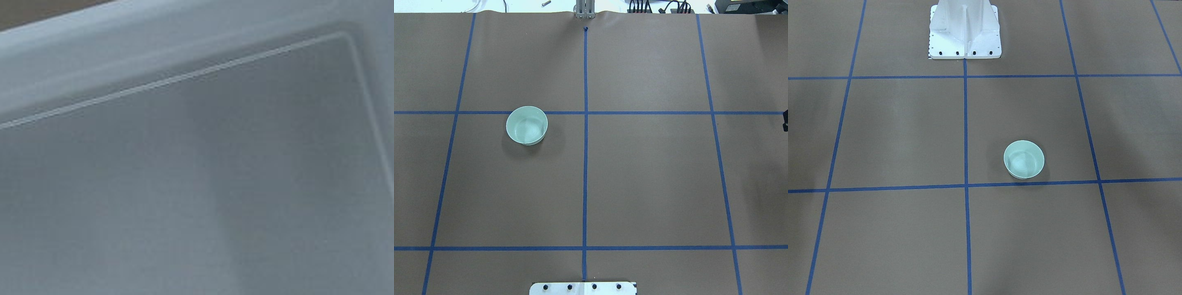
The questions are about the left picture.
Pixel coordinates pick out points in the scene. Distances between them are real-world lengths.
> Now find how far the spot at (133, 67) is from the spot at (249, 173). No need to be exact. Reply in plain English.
The direct distance between the spot at (249, 173) and the spot at (133, 67) works out to 7 cm.
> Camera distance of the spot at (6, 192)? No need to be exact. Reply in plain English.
The z-distance from the camera to the spot at (6, 192) is 30 cm.
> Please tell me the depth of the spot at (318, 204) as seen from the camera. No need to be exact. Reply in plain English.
The spot at (318, 204) has a depth from the camera of 30 cm.
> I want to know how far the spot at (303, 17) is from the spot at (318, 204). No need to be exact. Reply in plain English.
The real-world distance between the spot at (303, 17) and the spot at (318, 204) is approximately 8 cm.
